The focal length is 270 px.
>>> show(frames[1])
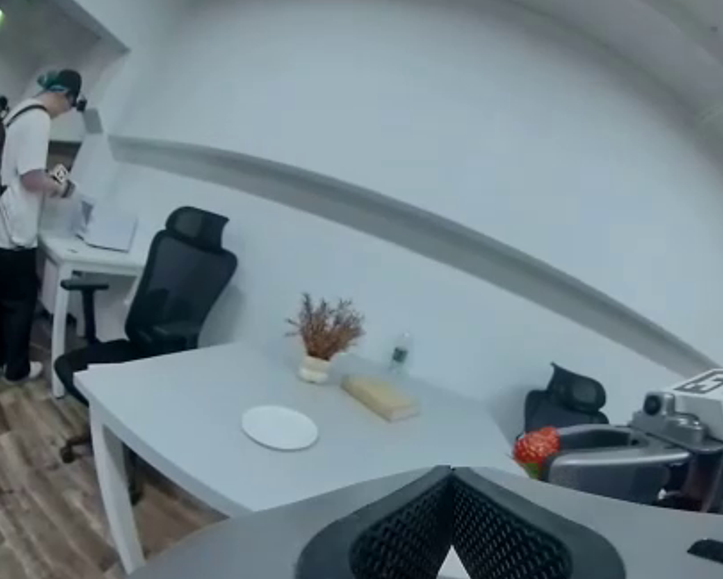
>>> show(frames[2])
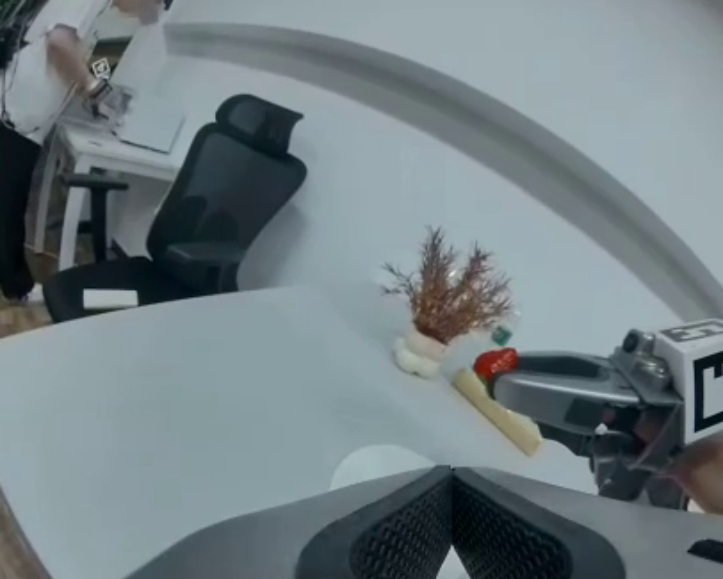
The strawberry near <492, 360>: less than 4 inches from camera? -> nope
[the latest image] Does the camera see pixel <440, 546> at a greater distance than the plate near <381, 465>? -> nope
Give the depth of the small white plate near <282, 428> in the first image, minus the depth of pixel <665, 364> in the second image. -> 16.0 inches
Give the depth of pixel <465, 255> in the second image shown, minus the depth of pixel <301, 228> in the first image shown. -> -19.8 inches
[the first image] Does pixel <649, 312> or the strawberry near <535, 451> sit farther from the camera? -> pixel <649, 312>
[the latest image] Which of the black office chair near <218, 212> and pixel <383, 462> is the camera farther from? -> the black office chair near <218, 212>
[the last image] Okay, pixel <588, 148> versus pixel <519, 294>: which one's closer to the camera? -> pixel <588, 148>
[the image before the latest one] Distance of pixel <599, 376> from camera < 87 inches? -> yep
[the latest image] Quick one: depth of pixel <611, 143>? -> 21.9 inches
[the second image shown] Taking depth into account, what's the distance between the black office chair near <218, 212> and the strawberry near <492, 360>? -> 40.9 inches
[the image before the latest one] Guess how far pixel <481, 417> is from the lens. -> 35.7 inches
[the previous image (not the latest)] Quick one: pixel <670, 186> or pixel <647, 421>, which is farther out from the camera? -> pixel <670, 186>
